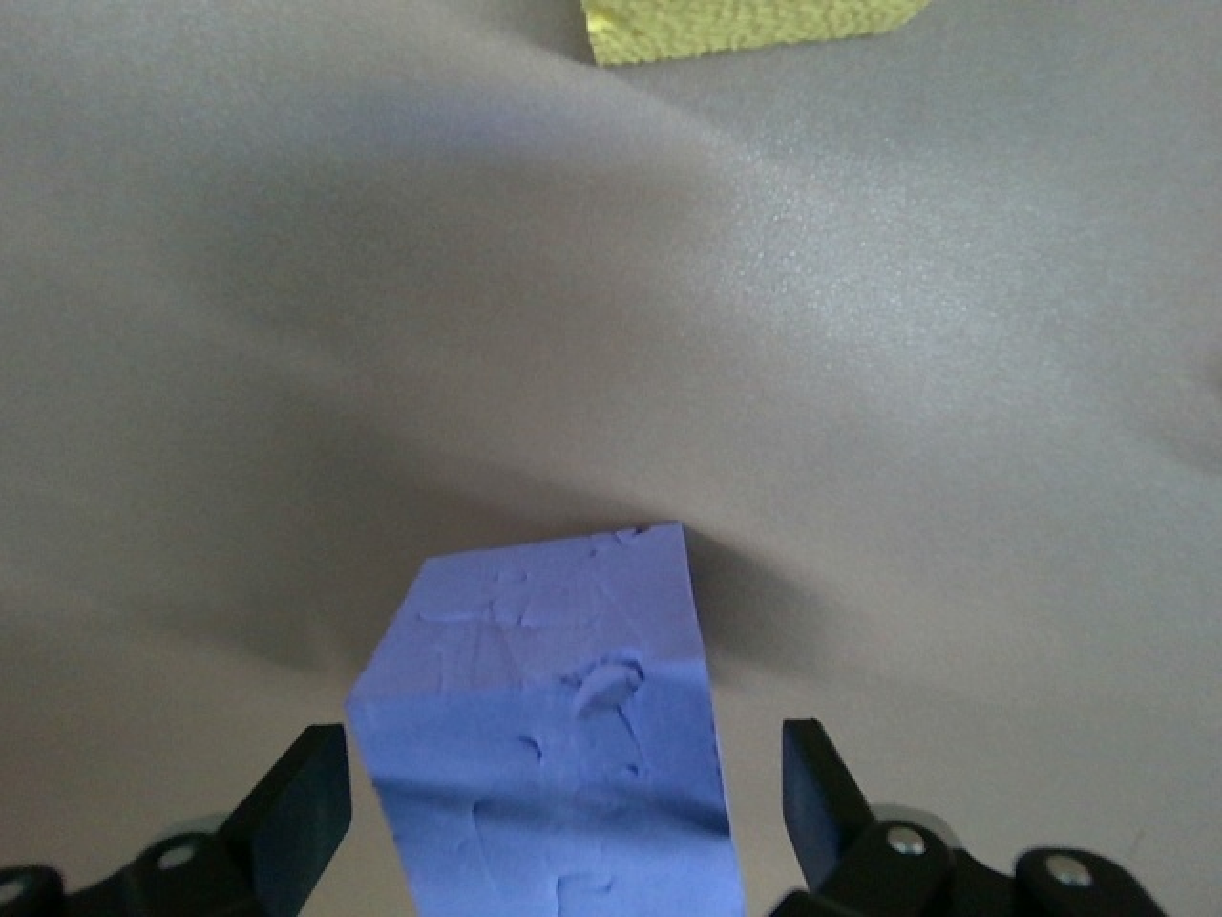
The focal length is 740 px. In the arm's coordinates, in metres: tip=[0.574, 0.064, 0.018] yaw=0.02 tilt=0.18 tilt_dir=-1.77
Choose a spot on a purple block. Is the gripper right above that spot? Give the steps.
Purple block: at (531, 705)
Where the gripper would land: (566, 730)
Gap right in the picture ≈ -0.001 m
Gap up in the picture ≈ 0.032 m
Picture right, in the arm's axes = (cos(yaw), sin(yaw)) = (cos(0.02), sin(0.02)) = (1.000, 0.020)
Picture up, in the arm's axes = (-sin(yaw), cos(yaw)) = (-0.020, 1.000)
Move = gap right × picture right + gap up × picture up = -0.001 × (1.000, 0.020) + 0.032 × (-0.020, 1.000) = (-0.002, 0.032) m
Goal = tip + move = (0.574, 0.064) + (-0.002, 0.032) = (0.572, 0.096) m
Distance to move = √((-0.002)² + 0.032²) = 0.032 m
Lined up (within 0.02 m)? 0.032 ≥ 0.02, so no
